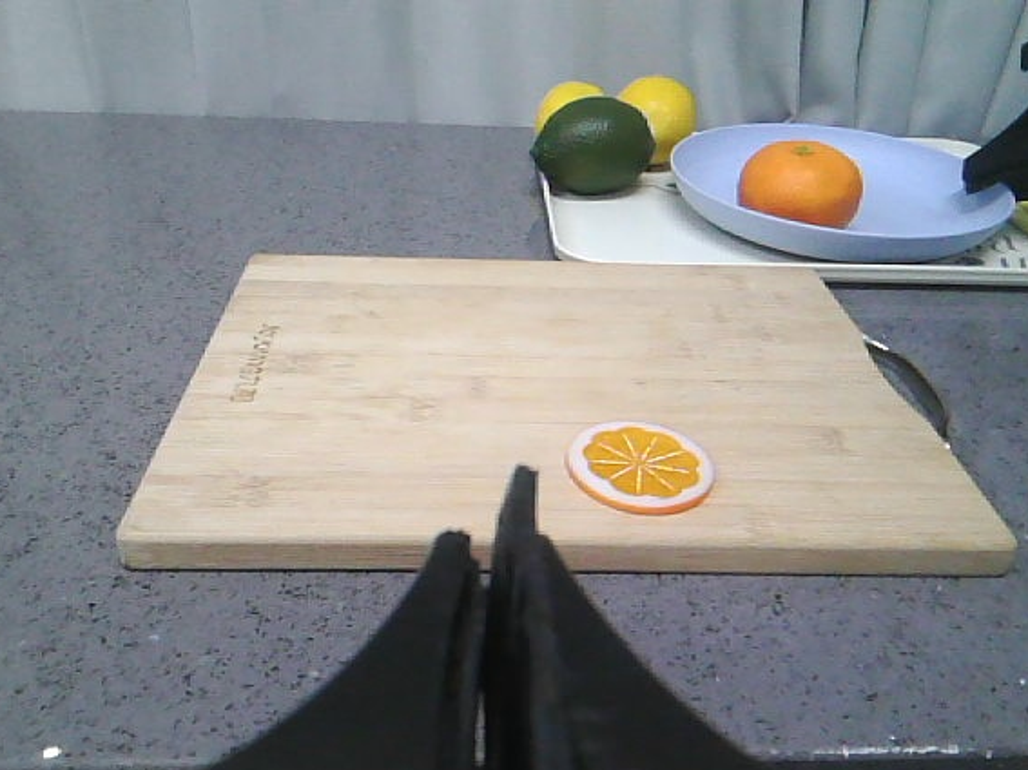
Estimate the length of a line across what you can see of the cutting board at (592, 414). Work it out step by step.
True size ≈ 32.5 cm
Edge pixels: (177, 412), (924, 417)
Apparent size = √((924 − 177)² + (417 − 412)²) = 747 px
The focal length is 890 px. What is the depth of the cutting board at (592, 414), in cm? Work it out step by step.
Distance = focal length × true size / apparent size = 890 × 32.5 / 747 = 38.7 cm
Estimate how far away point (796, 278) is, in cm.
51.3
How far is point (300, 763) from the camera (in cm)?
6.6
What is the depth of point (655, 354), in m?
0.43
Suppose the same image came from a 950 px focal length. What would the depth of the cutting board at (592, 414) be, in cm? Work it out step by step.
Distance = focal length × true size / apparent size = 950 × 32.5 / 747 = 41.3 cm
